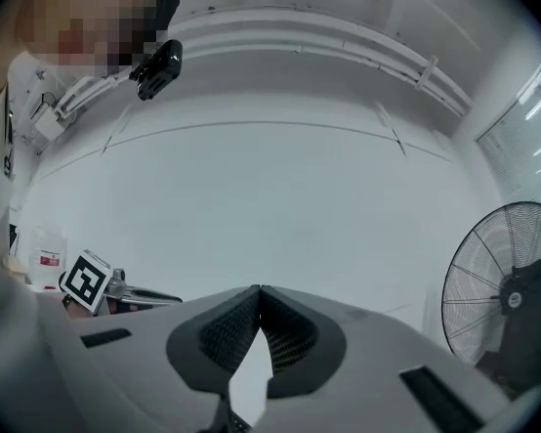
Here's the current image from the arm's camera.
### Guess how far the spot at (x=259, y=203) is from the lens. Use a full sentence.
The spot at (x=259, y=203) lies at roughly 65.0 centimetres from the camera.

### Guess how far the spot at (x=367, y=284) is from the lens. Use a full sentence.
The spot at (x=367, y=284) lies at roughly 56.9 centimetres from the camera.

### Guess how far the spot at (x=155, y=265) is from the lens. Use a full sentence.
The spot at (x=155, y=265) lies at roughly 53.8 centimetres from the camera.

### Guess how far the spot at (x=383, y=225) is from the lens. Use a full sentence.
The spot at (x=383, y=225) lies at roughly 65.5 centimetres from the camera.

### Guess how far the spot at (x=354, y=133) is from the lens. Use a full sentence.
The spot at (x=354, y=133) lies at roughly 82.9 centimetres from the camera.

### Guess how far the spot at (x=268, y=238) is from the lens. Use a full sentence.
The spot at (x=268, y=238) lies at roughly 60.8 centimetres from the camera.

